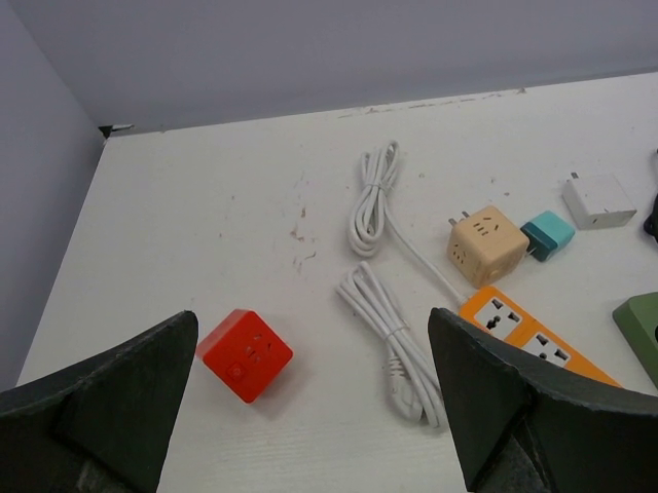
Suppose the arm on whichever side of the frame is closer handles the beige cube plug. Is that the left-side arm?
No

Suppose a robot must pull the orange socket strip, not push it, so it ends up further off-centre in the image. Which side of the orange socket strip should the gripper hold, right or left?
Right

